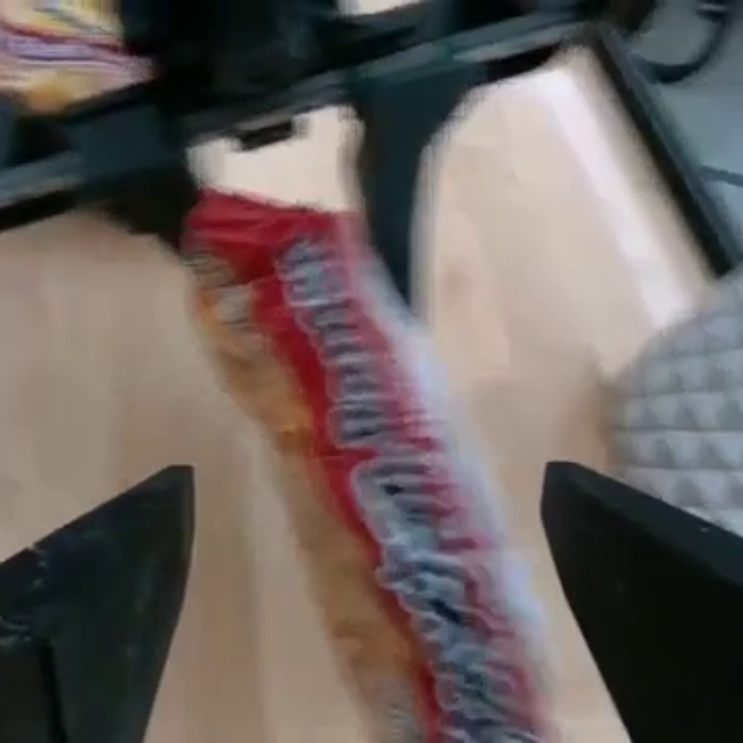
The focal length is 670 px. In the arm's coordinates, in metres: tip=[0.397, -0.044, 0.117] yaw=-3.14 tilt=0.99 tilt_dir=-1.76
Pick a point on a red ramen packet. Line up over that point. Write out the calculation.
Red ramen packet: at (362, 475)
Where the gripper would land: (354, 503)
Gap right in the image ≈ 0.001 m
Gap up in the image ≈ 0.004 m
Image right, in the arm's axes = (cos(yaw), sin(yaw)) = (cos(-3.14), sin(-3.14)) = (-1.000, -0.002)
Image up, in the arm's axes = (-sin(yaw), cos(yaw)) = (0.002, -1.000)
Move = gap right × image right + gap up × image up = 0.001 × (-1.000, -0.002) + 0.004 × (0.002, -1.000) = (-0.001, -0.004) m
Goal = tip + move = (0.397, -0.044) + (-0.001, -0.004) = (0.396, -0.048) m
Distance to move = √((-0.001)² + (-0.004)²) = 0.004 m
Already lined up (within 0.02 m)? 0.004 < 0.02, so yes
